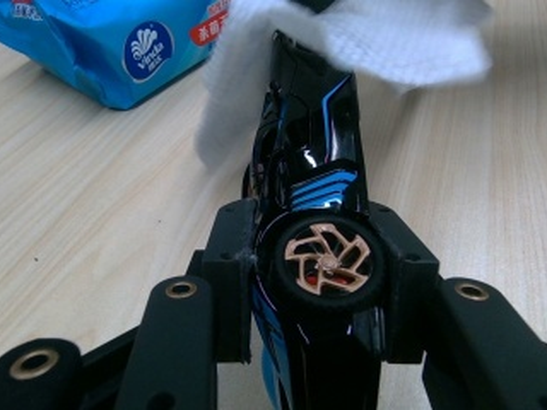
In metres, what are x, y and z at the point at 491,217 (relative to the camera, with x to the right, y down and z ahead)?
(0.090, 0.005, 0.153)

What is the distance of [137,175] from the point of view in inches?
7.46

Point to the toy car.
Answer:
[310, 171]

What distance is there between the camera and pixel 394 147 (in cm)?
18.5

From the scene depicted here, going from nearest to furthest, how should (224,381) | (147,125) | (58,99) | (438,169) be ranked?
(224,381) < (438,169) < (147,125) < (58,99)

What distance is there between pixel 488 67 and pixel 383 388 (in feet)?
0.655

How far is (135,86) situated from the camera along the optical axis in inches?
8.57

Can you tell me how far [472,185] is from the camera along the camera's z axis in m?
0.165

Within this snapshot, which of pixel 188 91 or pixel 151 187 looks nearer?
pixel 151 187

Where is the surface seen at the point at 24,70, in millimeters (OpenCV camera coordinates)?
(-187, -101, 275)

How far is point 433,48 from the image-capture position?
4.98 inches

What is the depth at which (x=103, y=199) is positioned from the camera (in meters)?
0.180

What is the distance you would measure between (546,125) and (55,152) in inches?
10.26

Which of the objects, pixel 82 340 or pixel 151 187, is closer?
pixel 82 340

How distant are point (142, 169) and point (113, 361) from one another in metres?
0.140

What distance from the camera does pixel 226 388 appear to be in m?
0.120

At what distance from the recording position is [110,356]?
66 millimetres

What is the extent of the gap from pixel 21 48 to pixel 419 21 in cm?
23.3
